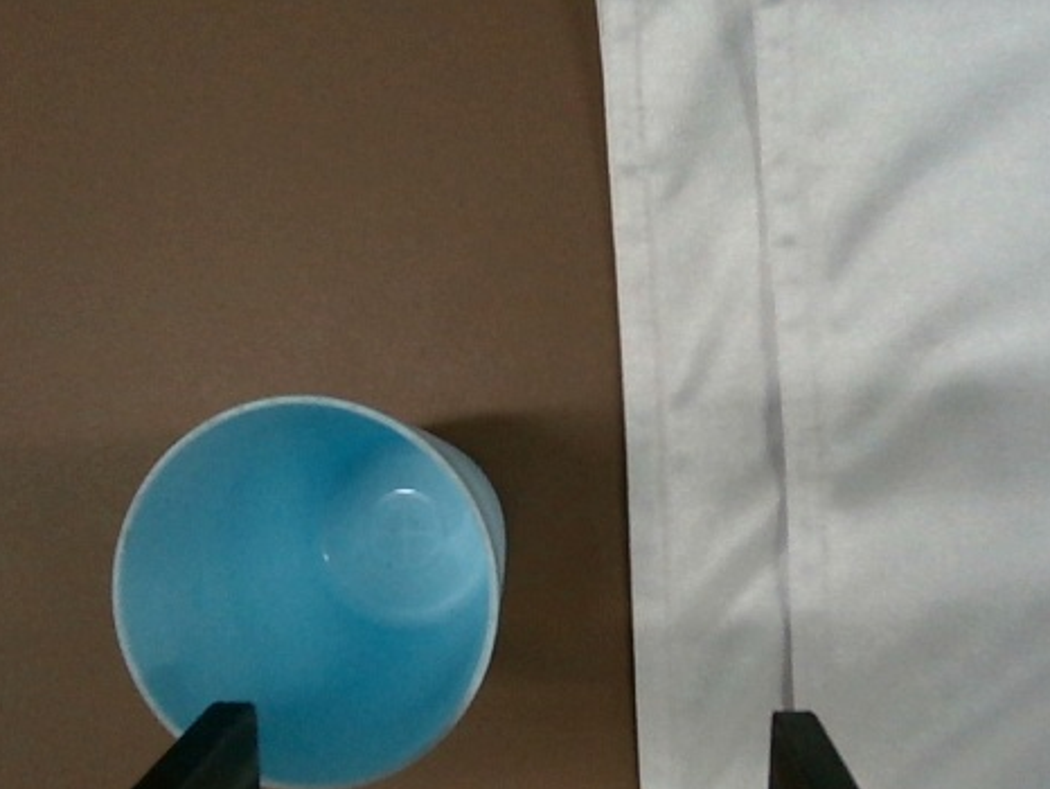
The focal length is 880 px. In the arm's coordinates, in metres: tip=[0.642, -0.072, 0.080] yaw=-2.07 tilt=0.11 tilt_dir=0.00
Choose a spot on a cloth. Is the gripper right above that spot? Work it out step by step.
Cloth: at (1015, 388)
Spot straight below the gripper: (551, 644)
Gap right in the picture ≈ 0.129 m
Gap up in the picture ≈ 0.069 m
Picture right, in the arm's axes = (cos(yaw), sin(yaw)) = (cos(-2.07), sin(-2.07)) = (-0.479, -0.878)
Picture up, in the arm's axes = (-sin(yaw), cos(yaw)) = (0.878, -0.479)
Move = gap right × picture right + gap up × picture up = 0.129 × (-0.479, -0.878) + 0.069 × (0.878, -0.479) = (-0.001, -0.146) m
Goal = tip + move = (0.642, -0.072) + (-0.001, -0.146) = (0.641, -0.218) m
Length of the move = √((-0.001)² + (-0.146)²) = 0.146 m
Lined up (within 0.02 m)? 0.146 ≥ 0.02, so no
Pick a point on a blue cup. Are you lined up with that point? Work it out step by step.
Blue cup: at (305, 591)
Spot straight below the gripper: (551, 644)
Gap right in the picture ≈ -0.066 m
Gap up in the picture ≈ 0.017 m
Picture right, in the arm's axes = (cos(yaw), sin(yaw)) = (cos(-2.07), sin(-2.07)) = (-0.479, -0.878)
Picture up, in the arm's axes = (-sin(yaw), cos(yaw)) = (0.878, -0.479)
Move = gap right × picture right + gap up × picture up = -0.066 × (-0.479, -0.878) + 0.017 × (0.878, -0.479) = (0.047, 0.050) m
Goal = tip + move = (0.642, -0.072) + (0.047, 0.050) = (0.689, -0.022) m
Length of the move = √(0.047² + 0.050²) = 0.069 m
Lined up (within 0.02 m)? 0.069 ≥ 0.02, so no
